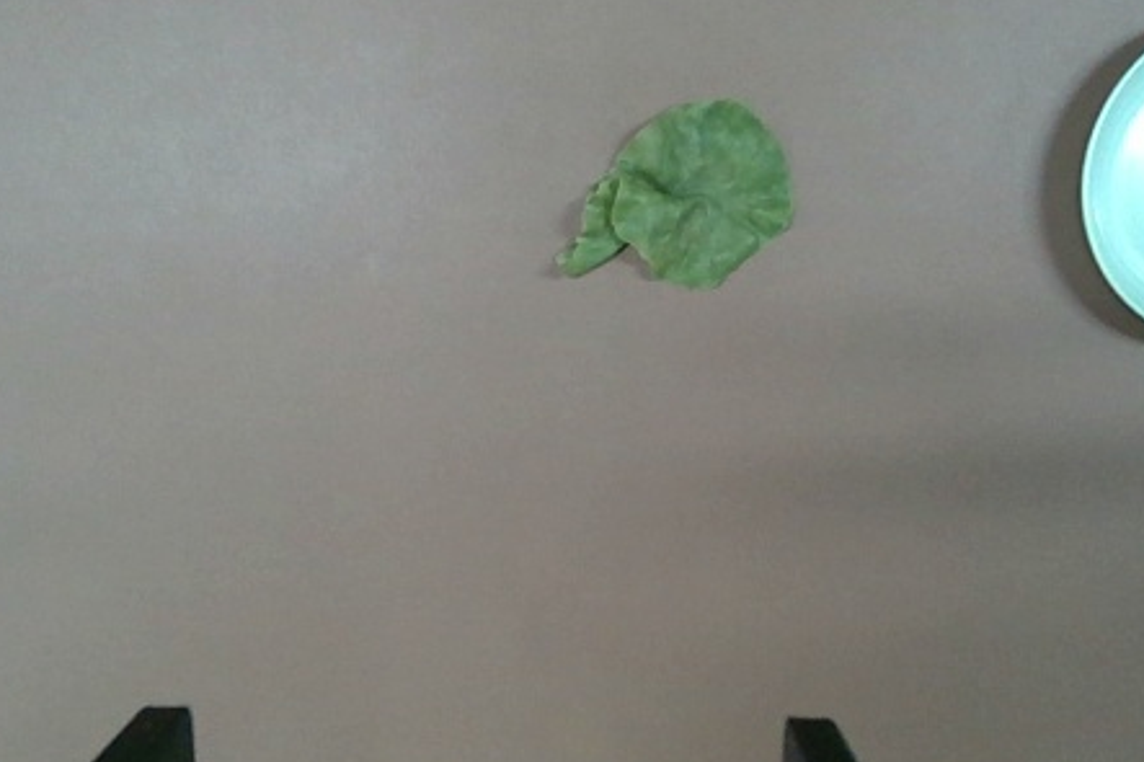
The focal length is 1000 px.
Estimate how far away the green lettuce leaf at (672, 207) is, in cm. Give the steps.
Actual span ≈ 10.1 cm
Endpoints: (623, 147), (727, 275)
Span in the image = √((727 − 623)² + (275 − 147)²) = 165 px
Distance from the camera = focal length × actual span ÷ span in the image = 1000 × 10.1 ÷ 165 = 61.2 cm
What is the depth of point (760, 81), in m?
0.603
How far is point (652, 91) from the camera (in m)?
0.606
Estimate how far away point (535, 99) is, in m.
0.609
